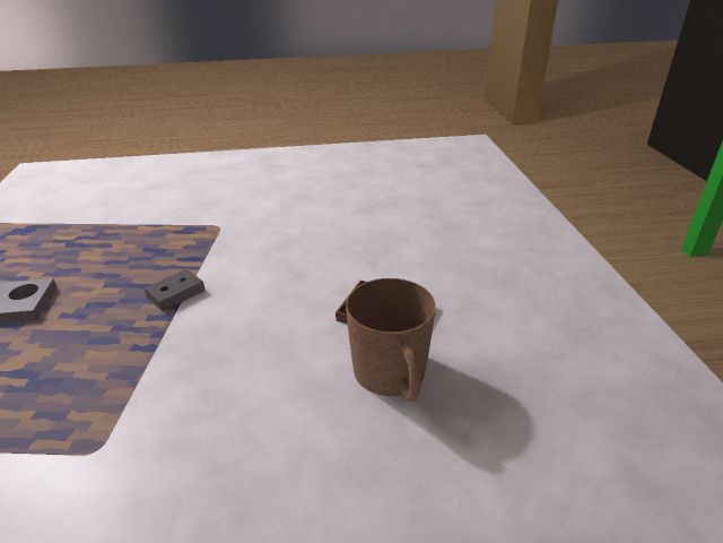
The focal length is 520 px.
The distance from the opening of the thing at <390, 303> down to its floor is 87 millimeters.
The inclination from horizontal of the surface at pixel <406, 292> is 88°.
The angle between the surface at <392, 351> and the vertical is 3°.
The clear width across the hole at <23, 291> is 34 millimeters.
